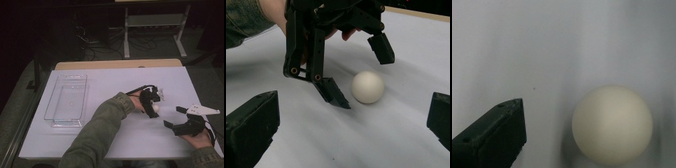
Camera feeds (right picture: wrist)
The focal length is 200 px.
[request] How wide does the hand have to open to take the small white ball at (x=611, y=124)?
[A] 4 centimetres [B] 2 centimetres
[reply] [A] 4 centimetres
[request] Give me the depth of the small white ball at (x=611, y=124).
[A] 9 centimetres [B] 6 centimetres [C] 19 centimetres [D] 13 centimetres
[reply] [A] 9 centimetres
